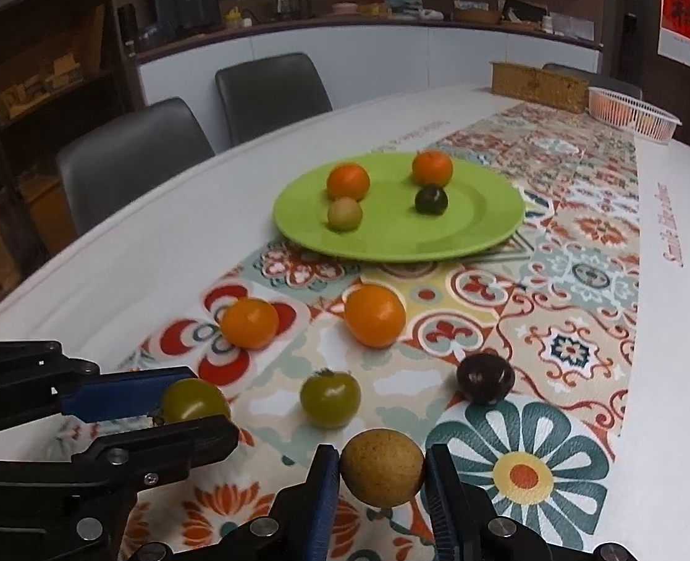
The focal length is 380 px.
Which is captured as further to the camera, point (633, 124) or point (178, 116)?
point (178, 116)

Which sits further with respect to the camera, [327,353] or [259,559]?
[327,353]

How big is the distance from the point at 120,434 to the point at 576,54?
207.2 centimetres

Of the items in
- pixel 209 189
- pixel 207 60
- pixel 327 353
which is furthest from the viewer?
pixel 207 60

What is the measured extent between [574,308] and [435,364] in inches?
4.38

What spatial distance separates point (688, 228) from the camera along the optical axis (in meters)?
0.314

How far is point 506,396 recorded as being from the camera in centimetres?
17.6

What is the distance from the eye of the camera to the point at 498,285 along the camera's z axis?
0.813 ft

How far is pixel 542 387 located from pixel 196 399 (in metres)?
0.168

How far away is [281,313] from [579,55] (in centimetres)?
195.3

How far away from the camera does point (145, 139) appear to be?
794mm

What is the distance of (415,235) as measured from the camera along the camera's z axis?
29.8 centimetres

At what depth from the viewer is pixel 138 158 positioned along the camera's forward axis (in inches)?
31.04

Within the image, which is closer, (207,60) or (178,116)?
(178,116)

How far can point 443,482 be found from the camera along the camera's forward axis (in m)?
0.085

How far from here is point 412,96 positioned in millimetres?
856

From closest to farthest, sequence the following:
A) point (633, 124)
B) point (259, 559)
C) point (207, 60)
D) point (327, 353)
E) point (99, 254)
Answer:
point (259, 559) → point (327, 353) → point (99, 254) → point (633, 124) → point (207, 60)

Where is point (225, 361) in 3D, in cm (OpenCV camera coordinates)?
(-7.3, 4.6, 21.9)

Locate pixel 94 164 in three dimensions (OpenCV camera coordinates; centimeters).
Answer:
(-58.4, -29.9, 72.6)

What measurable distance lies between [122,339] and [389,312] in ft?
0.655

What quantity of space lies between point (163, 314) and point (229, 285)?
0.056 m

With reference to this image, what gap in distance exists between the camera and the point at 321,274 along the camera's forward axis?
27.7 centimetres

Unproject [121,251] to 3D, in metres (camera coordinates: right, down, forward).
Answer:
(-0.247, -0.042, 0.370)
